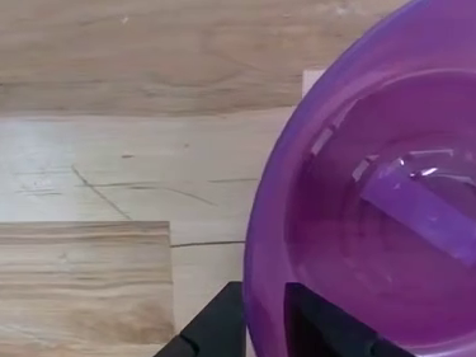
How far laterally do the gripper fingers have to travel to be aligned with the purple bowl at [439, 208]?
5.9 cm to the right

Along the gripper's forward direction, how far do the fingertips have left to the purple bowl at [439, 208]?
2.9 cm

